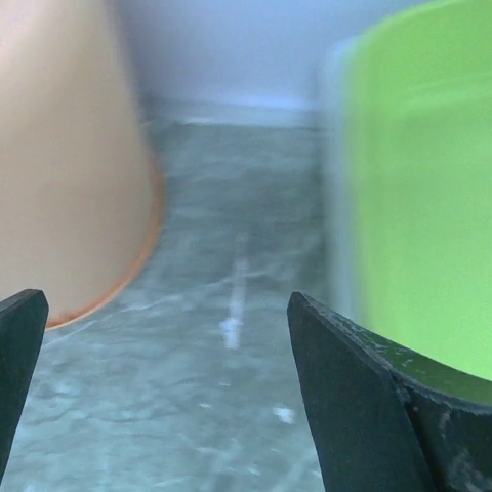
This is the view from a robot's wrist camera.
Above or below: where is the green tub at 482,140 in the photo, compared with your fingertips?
The green tub at 482,140 appears above the fingertips in the photo.
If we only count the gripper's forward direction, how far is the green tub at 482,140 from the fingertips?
Approx. 7.9 in.
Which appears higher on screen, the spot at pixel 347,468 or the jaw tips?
The jaw tips are higher in the shot.
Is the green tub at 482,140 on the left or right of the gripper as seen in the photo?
Right, judging by the image.
